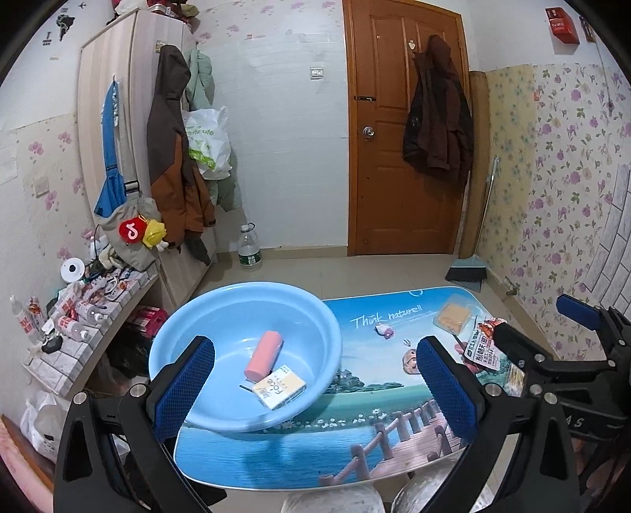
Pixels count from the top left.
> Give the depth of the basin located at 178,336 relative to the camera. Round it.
The basin located at 178,336 sits about 13 in away.
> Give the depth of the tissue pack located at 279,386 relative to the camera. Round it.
The tissue pack located at 279,386 sits about 12 in away.
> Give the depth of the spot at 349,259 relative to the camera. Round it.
The spot at 349,259 sits about 71 in away.
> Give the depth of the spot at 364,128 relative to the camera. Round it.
The spot at 364,128 sits about 54 in away.
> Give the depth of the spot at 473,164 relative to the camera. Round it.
The spot at 473,164 sits about 53 in away.
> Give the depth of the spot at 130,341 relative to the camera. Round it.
The spot at 130,341 sits about 33 in away.
